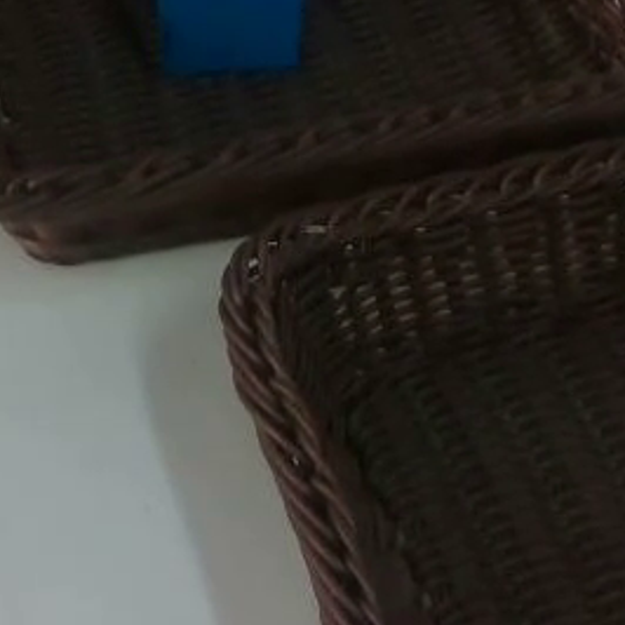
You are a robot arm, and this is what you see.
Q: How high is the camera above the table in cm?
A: The camera is 40.5 centimeters above the table.
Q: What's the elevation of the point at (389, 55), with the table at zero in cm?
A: Relative to the table, the height of the point at (389, 55) is 1.6 centimeters.
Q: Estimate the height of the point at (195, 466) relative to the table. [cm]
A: The point at (195, 466) is 0.0 centimeters above the table.
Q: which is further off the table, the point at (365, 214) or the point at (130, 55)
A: Of the point at (365, 214) and the point at (130, 55), the point at (365, 214) is higher.
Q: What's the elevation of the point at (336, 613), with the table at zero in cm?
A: The point at (336, 613) is 6.0 centimeters above the table.
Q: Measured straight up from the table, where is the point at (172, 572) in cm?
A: Measured up from the table, the point at (172, 572) is at 0.0 centimeters.
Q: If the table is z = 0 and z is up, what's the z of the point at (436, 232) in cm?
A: Measured up from the table, the point at (436, 232) is at 5.3 centimeters.
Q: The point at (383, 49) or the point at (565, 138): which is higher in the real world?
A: Of the point at (383, 49) and the point at (565, 138), the point at (565, 138) is higher.
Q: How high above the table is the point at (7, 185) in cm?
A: The point at (7, 185) is 7.1 centimeters above the table.
